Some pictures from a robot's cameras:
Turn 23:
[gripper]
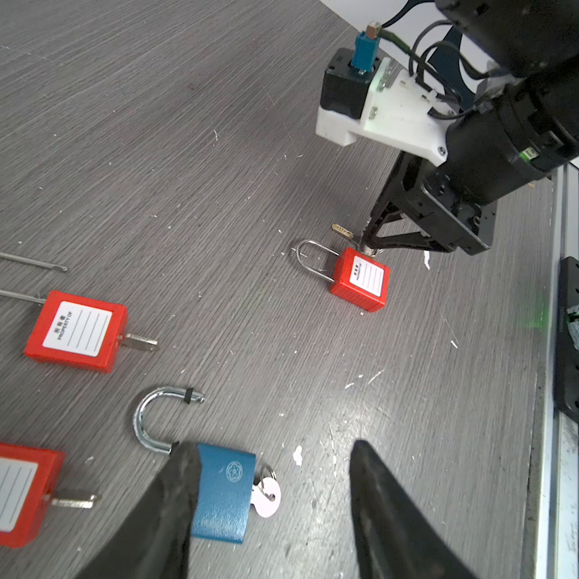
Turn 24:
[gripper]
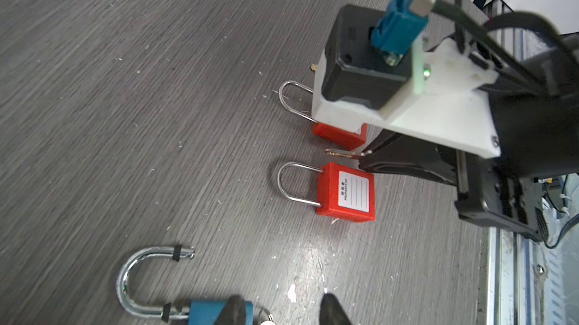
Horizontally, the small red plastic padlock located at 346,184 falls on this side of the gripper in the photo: right
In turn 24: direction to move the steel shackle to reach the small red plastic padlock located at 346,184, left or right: right
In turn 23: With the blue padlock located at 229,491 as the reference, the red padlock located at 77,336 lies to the left in the picture.
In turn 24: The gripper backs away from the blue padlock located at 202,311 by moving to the right.
